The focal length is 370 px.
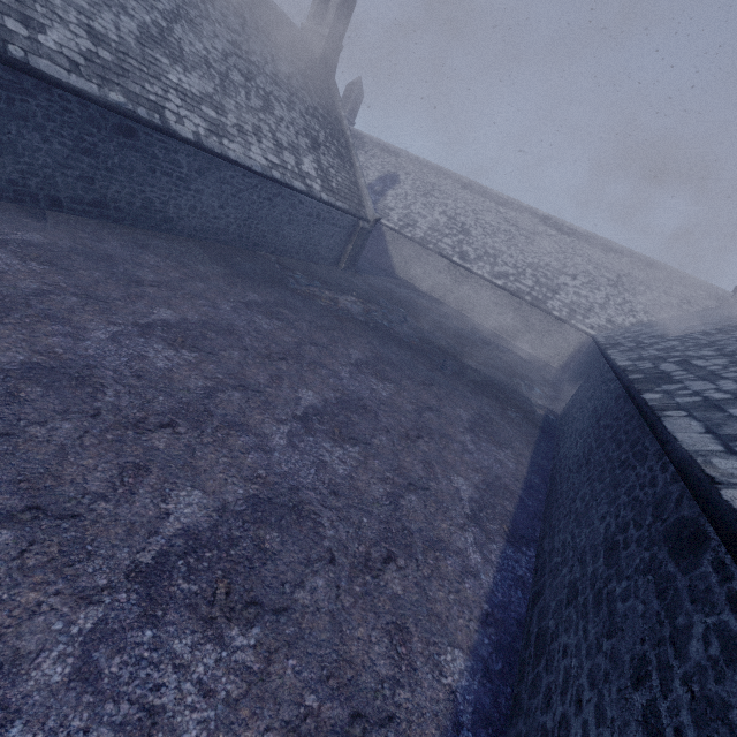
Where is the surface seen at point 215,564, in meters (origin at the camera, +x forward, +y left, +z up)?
(3.59, 1.49, -1.91)

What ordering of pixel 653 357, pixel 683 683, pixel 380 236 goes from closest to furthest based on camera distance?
pixel 683 683, pixel 653 357, pixel 380 236

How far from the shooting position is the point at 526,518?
6840 millimetres

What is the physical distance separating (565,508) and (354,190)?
17752 millimetres

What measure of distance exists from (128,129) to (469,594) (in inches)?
499

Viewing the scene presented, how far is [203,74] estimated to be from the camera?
1163cm

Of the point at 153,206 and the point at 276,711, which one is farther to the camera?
the point at 153,206

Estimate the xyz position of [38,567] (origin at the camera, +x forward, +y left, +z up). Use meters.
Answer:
(2.95, 2.64, -1.59)

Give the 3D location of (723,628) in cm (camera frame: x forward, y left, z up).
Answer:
(216, -208, -152)

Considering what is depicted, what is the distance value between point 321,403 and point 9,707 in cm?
518

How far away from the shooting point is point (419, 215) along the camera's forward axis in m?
29.1

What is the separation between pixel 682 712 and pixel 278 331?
859 cm

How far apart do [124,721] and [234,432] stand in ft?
10.5

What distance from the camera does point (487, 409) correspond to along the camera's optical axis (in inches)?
438

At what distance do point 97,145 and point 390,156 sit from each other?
1158 inches

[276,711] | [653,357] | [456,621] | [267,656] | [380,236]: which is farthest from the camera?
[380,236]

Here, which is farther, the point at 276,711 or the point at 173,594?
the point at 173,594

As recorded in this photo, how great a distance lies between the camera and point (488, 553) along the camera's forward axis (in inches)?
218

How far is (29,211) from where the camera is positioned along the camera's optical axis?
860cm

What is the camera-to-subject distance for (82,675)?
8.36 feet

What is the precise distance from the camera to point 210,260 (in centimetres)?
1139

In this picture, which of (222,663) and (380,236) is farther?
(380,236)

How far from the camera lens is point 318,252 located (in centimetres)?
1828
